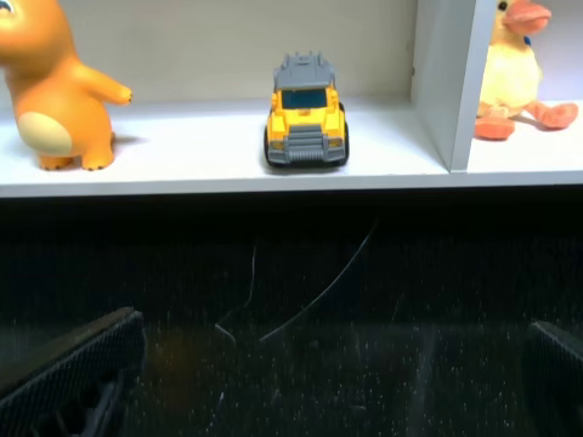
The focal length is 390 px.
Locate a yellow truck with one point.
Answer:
(306,112)

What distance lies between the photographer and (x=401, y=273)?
1.095 feet

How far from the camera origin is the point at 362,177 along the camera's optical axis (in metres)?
0.294

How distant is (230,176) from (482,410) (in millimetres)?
231

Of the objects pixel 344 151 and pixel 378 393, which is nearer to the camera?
pixel 378 393

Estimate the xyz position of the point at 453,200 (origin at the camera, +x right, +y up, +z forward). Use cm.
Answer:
(17.7, 1.9, 42.0)

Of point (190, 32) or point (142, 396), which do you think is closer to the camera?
point (142, 396)

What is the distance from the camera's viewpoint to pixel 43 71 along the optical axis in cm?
28.8

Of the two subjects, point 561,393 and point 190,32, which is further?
point 190,32

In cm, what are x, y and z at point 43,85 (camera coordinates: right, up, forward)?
(-18.0, 9.7, 29.4)

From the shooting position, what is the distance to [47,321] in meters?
0.322

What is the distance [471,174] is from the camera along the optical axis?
28.4cm

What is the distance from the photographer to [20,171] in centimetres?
34.0

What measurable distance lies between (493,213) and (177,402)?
1.107 feet

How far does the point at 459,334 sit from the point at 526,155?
0.146 meters

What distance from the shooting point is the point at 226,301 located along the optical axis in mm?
323

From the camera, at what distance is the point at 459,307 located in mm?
296
